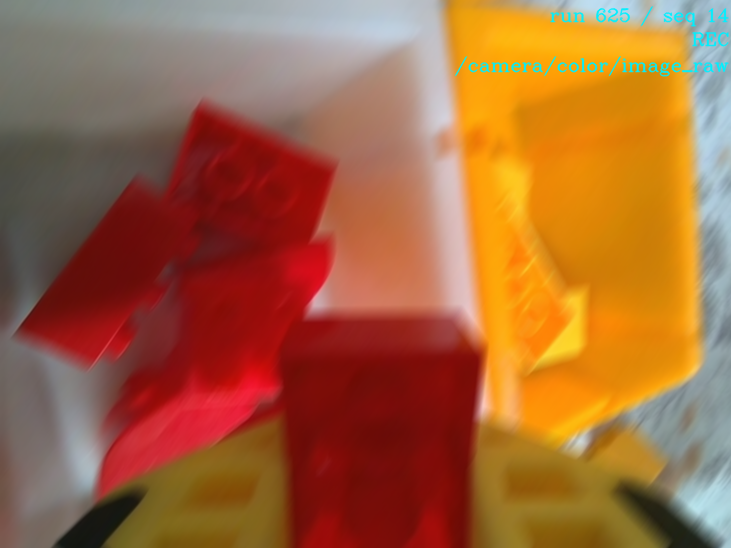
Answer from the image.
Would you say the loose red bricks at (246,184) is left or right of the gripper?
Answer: left
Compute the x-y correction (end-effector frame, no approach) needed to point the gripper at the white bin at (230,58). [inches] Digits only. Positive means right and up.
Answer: -1.3, 2.8
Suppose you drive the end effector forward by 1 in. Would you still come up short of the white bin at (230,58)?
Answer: Yes
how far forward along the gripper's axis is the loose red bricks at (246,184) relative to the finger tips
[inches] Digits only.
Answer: 2.7
